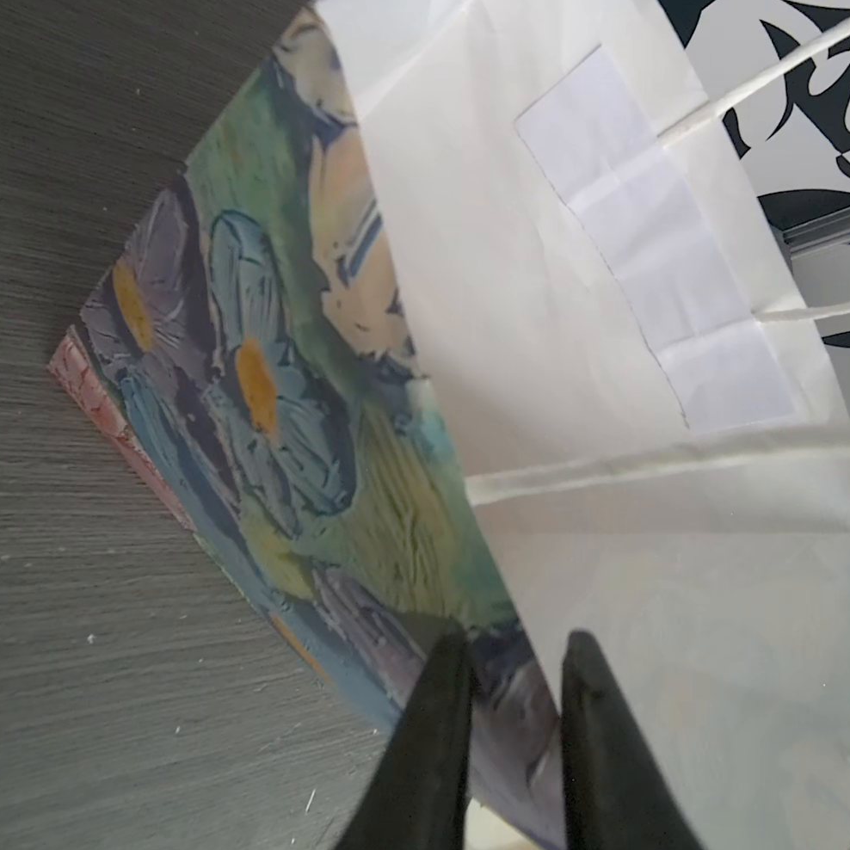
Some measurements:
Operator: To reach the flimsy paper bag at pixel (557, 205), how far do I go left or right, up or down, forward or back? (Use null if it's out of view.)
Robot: The fingertips need to go 23 millimeters right, 39 millimeters up and 142 millimeters forward.
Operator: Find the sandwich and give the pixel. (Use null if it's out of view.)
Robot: null
